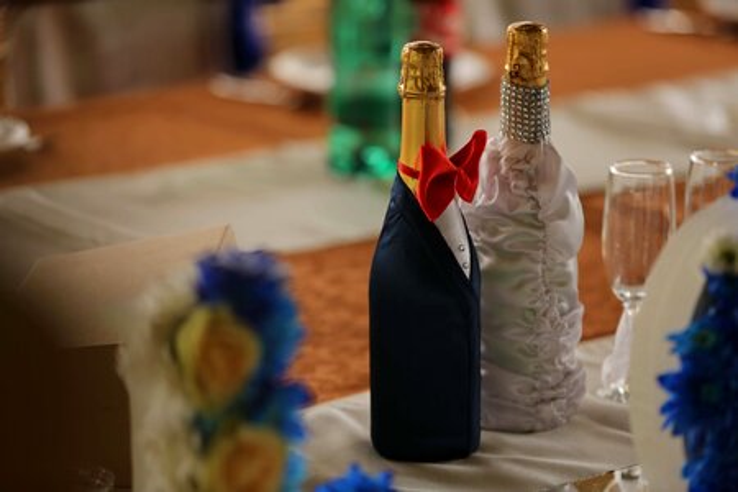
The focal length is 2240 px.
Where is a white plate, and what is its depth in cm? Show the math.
Pixel: (322, 71)
Edge pixels: (268, 68), (491, 71)
Size in the image = √((491 - 268)² + (71 - 68)²) = 223 px
Physical size ≈ 27.5 cm
Depth = focal length · physical size / size in the image = 2240 · 27.5 / 223 = 276.2 cm
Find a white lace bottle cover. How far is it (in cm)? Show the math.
Pixel: (528, 269)
Edge pixels: (525, 23), (532, 430)
Size in the image = √((532 - 525)² + (430 - 23)²) = 407 px
Physical size ≈ 30.4 cm
Depth = focal length · physical size / size in the image = 2240 · 30.4 / 407 = 167.3 cm
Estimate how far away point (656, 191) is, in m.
1.726
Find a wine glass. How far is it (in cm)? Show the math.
Pixel: (632, 250)
Edge pixels: (612, 399), (645, 159)
Size in the image = √((645 - 612)² + (399 - 159)²) = 242 px
Physical size ≈ 18.8 cm
Depth = focal length · physical size / size in the image = 2240 · 18.8 / 242 = 174.0 cm
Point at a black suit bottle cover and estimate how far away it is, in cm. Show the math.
Pixel: (425, 284)
Edge pixels: (425, 458), (428, 41)
Size in the image = √((428 - 425)² + (458 - 41)²) = 417 px
Physical size ≈ 30.0 cm
Depth = focal length · physical size / size in the image = 2240 · 30.0 / 417 = 161.2 cm
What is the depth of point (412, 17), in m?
2.402
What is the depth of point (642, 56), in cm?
295.3
